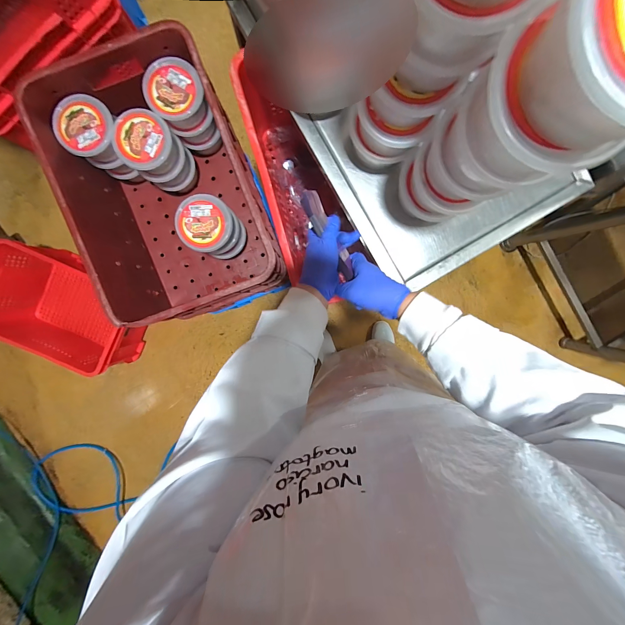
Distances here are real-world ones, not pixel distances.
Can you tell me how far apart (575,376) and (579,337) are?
1.379 m

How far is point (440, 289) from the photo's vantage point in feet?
4.259

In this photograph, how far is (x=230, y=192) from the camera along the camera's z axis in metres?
0.809

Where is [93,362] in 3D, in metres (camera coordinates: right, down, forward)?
(-0.890, 0.203, 1.163)

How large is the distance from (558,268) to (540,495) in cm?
134.7

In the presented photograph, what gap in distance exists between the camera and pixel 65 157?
591 mm

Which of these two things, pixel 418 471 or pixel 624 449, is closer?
pixel 418 471

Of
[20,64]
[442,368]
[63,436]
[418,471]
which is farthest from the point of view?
[63,436]

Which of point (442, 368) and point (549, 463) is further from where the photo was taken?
point (442, 368)

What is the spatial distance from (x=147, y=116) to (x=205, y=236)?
0.267m

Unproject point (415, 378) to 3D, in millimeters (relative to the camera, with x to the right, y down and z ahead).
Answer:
(221, 143, 619)

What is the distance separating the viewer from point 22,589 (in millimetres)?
1325

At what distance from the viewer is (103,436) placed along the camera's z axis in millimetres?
1343

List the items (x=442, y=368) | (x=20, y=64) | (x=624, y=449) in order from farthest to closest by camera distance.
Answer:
(x=20, y=64) > (x=442, y=368) > (x=624, y=449)

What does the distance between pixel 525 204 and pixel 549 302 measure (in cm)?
108.2

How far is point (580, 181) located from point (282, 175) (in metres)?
0.627

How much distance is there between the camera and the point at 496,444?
193mm

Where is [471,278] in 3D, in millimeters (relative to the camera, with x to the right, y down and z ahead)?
(733, -157, 1332)

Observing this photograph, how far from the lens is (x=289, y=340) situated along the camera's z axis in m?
0.368

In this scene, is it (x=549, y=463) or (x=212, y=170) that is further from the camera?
(x=212, y=170)

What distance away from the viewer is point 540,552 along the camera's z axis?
0.115m

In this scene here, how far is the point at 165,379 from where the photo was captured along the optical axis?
55.24 inches

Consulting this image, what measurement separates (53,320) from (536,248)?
2.195m
